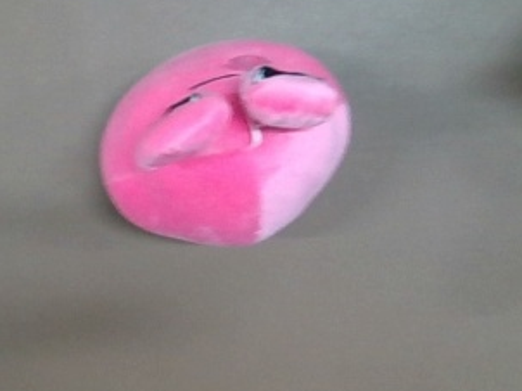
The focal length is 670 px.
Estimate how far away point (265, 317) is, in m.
0.613
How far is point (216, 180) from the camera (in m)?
0.449
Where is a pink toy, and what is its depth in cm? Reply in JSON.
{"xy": [227, 139], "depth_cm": 42.8}
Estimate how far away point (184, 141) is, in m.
0.386
